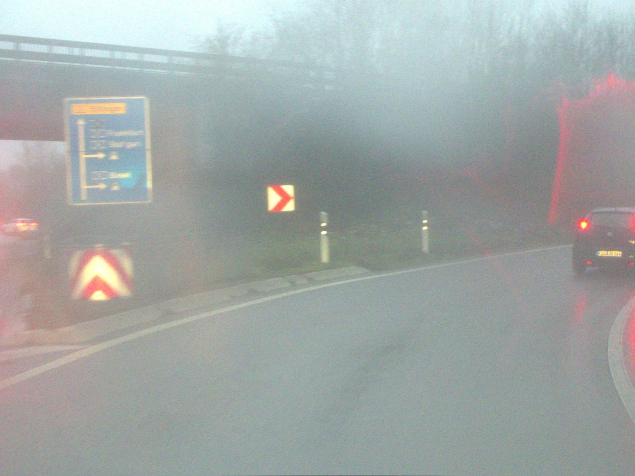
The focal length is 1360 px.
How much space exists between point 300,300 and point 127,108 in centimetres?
1702

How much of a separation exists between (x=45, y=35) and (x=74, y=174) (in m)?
4.21

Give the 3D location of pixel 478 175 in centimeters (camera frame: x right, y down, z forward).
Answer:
(603, -235, 5096)

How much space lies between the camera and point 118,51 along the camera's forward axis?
135 ft

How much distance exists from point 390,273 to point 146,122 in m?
16.9

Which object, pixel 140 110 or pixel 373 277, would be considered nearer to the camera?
pixel 373 277

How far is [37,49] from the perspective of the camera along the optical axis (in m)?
40.7

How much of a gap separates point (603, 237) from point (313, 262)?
5.89 metres

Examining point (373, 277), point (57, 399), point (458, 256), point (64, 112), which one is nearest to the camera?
point (57, 399)

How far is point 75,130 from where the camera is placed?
4115cm

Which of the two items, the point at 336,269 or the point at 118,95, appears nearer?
the point at 336,269

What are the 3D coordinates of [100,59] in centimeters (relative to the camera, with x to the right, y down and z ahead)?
(-655, -537, 4112)

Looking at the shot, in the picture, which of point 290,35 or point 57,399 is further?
point 290,35

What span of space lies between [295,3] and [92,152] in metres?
16.9

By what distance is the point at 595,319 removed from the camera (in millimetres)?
26997

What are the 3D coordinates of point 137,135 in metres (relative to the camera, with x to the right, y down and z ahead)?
(-5.50, -3.12, 41.53)

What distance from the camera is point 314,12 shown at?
25897mm

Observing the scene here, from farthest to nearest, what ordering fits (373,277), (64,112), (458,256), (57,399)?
(64,112) > (458,256) > (373,277) > (57,399)

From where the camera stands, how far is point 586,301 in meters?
27.1

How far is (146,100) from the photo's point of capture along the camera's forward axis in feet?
136

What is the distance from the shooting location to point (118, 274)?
18121 millimetres

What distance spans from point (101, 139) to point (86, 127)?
1.91ft

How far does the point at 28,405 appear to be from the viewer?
703 inches
